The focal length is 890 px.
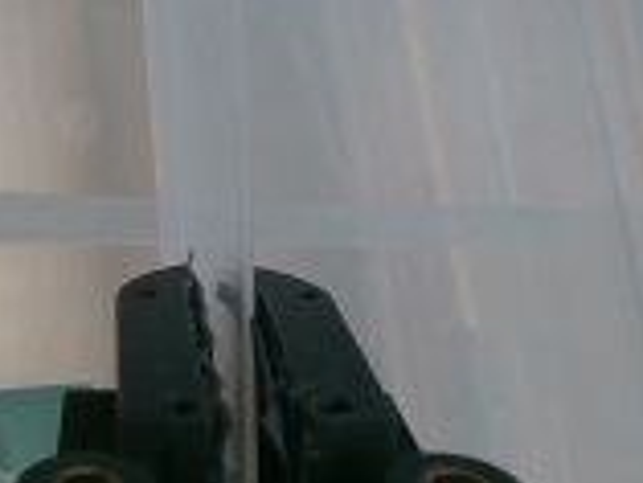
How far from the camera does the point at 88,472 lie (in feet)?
0.234

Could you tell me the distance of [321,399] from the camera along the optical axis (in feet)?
0.269

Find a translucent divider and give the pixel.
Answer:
(202,59)

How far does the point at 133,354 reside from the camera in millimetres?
89

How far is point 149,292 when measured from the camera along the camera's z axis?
113mm

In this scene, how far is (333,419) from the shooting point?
7.9cm

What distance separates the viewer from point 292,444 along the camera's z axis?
8.2cm

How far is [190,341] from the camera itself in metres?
0.093

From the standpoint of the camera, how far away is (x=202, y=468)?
7.9cm
